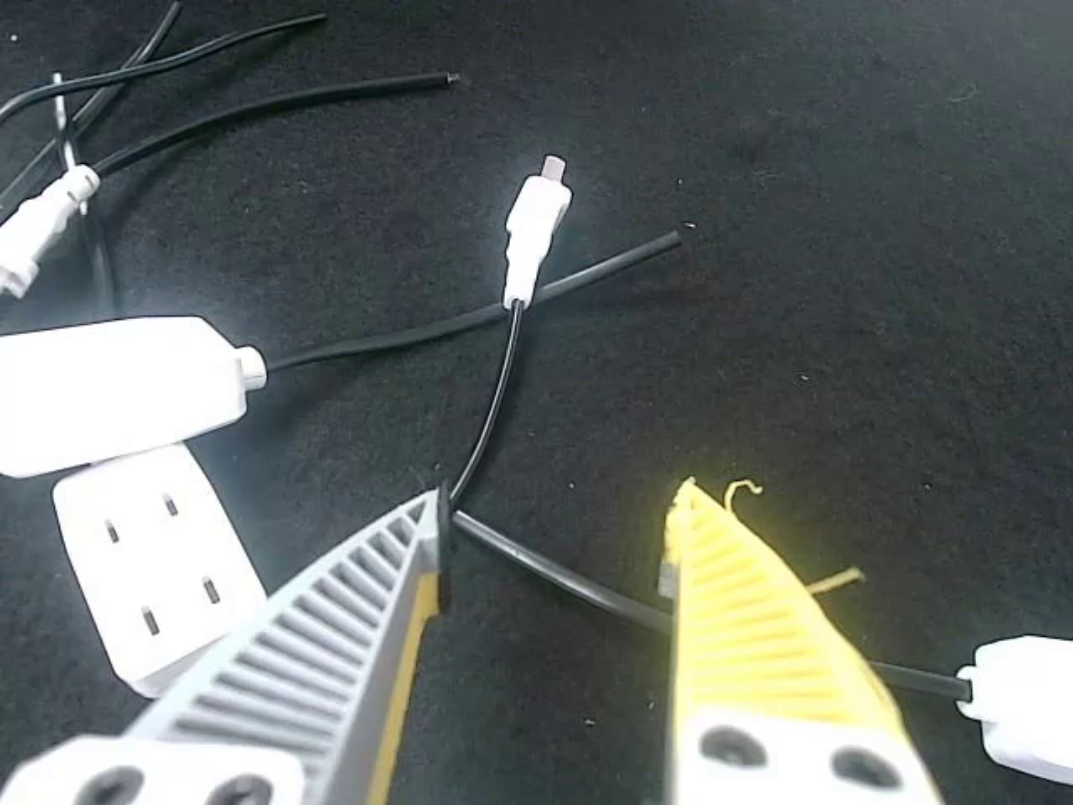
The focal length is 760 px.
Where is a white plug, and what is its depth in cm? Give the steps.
Location: (1023, 703)
Edge pixels: (1015, 639), (1015, 768)
Size in pixels = 768 - 639 = 129 px
Real size ≈ 3.0 cm
Depth = focal length × real size / size in pixels = 760 × 3.0 / 129 = 17.7 cm
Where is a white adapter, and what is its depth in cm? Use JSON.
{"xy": [161, 566], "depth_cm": 15.4}
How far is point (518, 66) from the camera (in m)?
0.29
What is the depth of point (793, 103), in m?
0.31
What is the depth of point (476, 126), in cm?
26.6
